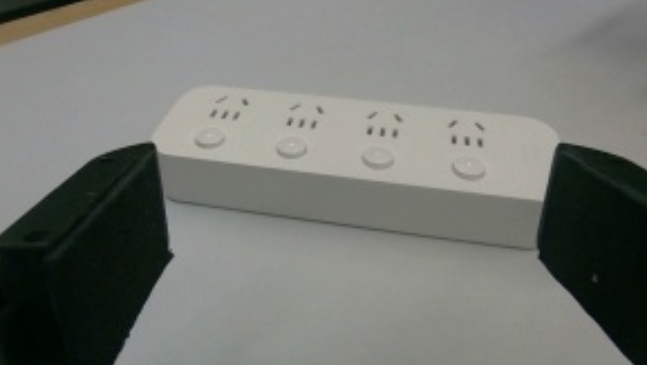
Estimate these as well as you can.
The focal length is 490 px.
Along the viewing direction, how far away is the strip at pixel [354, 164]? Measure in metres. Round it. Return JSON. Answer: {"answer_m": 0.23}
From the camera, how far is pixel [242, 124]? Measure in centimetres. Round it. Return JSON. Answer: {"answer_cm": 26}
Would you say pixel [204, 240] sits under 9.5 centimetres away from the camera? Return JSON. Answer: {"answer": false}
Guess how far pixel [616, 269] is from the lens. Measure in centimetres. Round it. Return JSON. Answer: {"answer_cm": 8}
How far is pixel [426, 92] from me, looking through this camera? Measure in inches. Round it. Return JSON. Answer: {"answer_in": 13}
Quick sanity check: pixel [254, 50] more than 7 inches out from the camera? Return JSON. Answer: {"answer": true}
